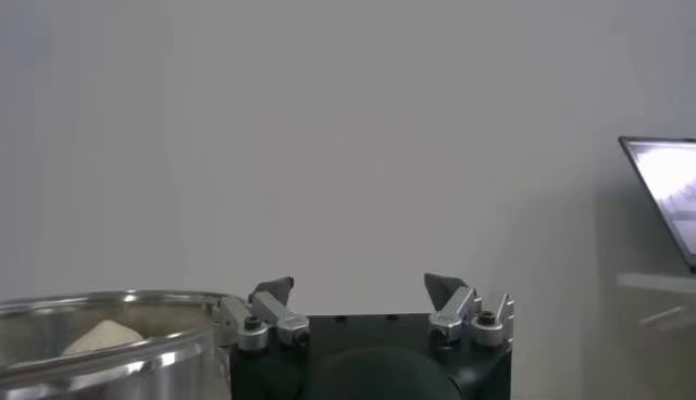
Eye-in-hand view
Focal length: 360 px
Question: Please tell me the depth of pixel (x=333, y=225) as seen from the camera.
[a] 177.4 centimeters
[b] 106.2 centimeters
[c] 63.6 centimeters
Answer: [c]

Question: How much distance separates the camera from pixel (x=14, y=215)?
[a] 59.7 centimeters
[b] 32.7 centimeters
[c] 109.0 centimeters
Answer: [a]

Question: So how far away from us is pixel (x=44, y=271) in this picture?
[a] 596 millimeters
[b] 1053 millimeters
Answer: [a]

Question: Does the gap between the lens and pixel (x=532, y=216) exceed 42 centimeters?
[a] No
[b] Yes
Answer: [b]

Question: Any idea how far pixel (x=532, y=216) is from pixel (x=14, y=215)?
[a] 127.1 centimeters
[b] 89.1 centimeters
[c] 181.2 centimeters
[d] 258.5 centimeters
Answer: [b]

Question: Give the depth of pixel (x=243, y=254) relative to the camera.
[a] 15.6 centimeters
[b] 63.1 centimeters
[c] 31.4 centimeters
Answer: [b]

